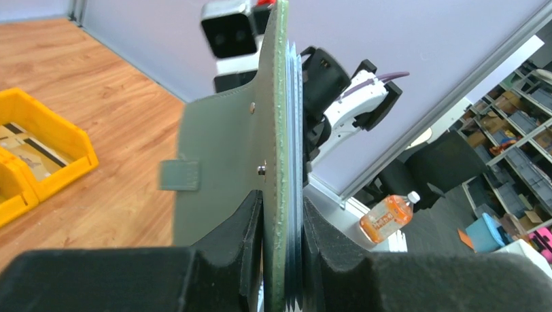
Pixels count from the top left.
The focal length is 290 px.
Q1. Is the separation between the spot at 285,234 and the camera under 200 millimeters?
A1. yep

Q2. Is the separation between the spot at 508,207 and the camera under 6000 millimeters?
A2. yep

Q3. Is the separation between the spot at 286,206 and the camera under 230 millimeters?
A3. yep

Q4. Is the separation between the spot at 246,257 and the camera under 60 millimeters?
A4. nope

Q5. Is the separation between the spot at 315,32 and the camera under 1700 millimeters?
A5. yep

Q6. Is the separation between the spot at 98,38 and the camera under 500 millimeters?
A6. nope

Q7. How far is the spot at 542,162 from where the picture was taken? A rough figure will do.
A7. 4004 millimeters

